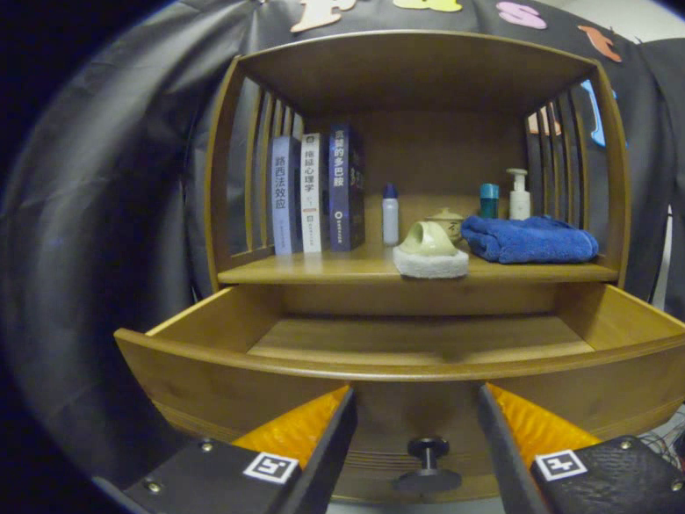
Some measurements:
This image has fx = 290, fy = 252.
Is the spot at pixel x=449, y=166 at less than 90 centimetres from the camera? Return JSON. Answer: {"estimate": true}
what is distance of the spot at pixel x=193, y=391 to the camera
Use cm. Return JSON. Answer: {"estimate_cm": 17.3}
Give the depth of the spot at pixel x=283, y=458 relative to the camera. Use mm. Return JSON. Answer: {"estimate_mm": 71}
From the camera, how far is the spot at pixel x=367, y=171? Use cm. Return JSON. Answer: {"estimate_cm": 64.2}
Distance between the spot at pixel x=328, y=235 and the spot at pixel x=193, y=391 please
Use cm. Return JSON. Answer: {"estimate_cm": 42.0}
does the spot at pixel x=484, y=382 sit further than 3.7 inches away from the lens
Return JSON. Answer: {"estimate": true}
